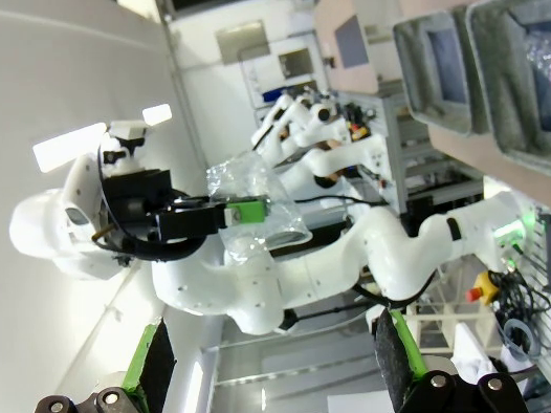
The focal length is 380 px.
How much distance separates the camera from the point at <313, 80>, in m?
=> 6.196 metres.
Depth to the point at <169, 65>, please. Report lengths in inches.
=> 219.5 inches.
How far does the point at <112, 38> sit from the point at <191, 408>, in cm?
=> 378.8 centimetres.
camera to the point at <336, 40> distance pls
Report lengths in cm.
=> 210.6 centimetres.
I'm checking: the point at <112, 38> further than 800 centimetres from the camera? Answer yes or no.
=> No.
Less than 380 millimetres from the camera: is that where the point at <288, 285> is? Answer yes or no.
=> No.
